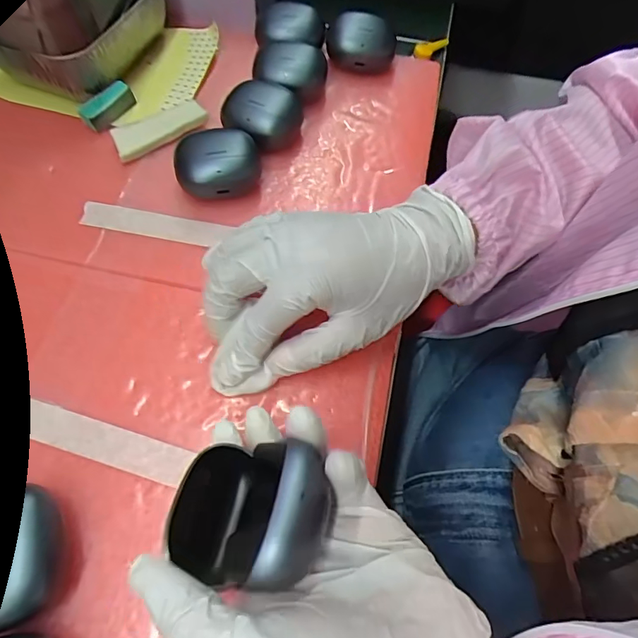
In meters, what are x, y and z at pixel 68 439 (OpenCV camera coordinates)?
(-0.133, 0.064, 0.244)

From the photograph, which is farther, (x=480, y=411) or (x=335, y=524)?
(x=480, y=411)

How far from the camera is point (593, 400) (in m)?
0.19

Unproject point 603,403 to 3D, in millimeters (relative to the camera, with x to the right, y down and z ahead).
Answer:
(113, 34, 183)

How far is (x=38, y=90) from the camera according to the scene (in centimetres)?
35.0

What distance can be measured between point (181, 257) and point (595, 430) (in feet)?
0.81

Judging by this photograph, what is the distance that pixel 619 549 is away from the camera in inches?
6.07

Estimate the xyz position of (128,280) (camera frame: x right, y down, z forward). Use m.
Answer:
(-0.119, -0.024, 0.290)

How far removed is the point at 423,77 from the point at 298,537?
385 millimetres

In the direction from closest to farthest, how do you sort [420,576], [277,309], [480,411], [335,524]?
[420,576] → [335,524] → [277,309] → [480,411]

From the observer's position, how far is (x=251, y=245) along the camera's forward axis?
242 millimetres

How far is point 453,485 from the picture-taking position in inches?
11.71

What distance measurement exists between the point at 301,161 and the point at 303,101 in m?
0.05

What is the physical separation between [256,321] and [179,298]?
0.253 feet

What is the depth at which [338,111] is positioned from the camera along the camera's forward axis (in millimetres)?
366

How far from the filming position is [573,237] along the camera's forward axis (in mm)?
272

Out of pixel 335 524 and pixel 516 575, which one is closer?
pixel 335 524

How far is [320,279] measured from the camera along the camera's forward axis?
0.23 meters

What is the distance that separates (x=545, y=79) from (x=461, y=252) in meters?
0.83

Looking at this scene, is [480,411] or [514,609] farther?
[480,411]

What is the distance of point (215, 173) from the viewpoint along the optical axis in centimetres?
29.7

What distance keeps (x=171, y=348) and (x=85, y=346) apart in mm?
47

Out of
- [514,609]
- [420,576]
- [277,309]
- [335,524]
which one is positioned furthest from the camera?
[514,609]
